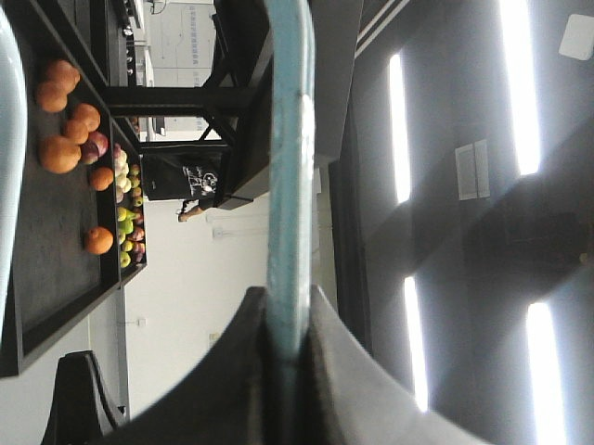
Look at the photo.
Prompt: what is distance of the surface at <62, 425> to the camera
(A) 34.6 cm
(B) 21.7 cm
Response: (A) 34.6 cm

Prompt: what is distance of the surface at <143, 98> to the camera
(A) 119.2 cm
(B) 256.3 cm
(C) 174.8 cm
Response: (C) 174.8 cm

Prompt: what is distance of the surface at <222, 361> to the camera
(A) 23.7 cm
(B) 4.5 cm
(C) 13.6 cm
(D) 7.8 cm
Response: (D) 7.8 cm

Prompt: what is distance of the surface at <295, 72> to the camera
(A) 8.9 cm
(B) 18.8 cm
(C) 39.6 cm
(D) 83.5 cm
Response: (A) 8.9 cm

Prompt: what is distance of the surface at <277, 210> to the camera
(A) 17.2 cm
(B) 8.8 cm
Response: (B) 8.8 cm

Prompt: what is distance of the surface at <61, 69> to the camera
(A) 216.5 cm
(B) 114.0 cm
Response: (B) 114.0 cm

